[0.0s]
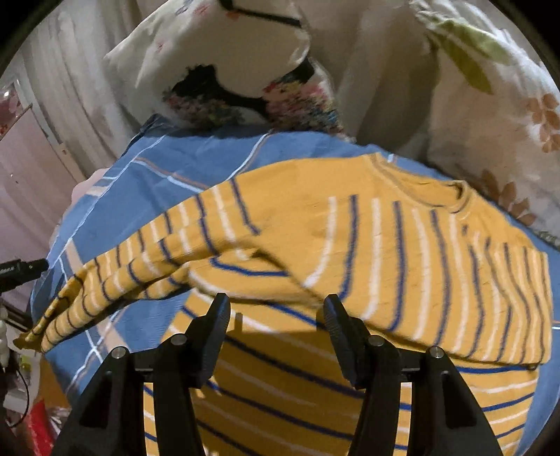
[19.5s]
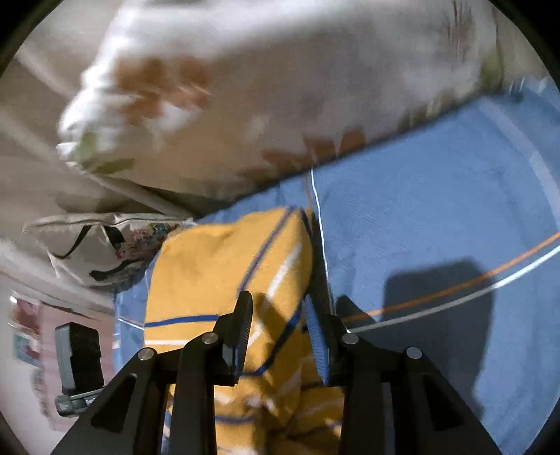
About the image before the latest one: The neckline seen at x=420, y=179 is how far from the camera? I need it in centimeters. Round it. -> The depth is 20 centimetres.
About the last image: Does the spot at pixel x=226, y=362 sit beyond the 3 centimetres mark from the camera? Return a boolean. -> True
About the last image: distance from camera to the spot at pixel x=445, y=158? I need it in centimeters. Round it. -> Roughly 13 centimetres.
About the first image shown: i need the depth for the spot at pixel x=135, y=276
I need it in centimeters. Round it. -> That's 16 centimetres.
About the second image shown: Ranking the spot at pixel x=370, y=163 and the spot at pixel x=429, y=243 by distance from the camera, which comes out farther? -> The spot at pixel x=370, y=163 sits farther back.
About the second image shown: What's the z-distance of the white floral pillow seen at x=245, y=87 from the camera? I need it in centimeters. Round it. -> Somewhere near 11 centimetres.
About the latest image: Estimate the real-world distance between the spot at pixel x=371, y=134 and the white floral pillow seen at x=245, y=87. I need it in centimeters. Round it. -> About 12 centimetres apart.
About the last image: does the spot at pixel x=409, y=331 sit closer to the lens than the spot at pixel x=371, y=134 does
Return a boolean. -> True
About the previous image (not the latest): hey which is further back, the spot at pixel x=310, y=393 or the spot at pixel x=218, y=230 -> My answer is the spot at pixel x=218, y=230.
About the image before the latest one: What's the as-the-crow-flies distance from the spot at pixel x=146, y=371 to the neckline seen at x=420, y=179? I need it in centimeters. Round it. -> About 29 centimetres, straight-line.
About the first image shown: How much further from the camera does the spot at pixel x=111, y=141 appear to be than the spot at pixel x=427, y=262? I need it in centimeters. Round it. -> Estimated 35 centimetres.
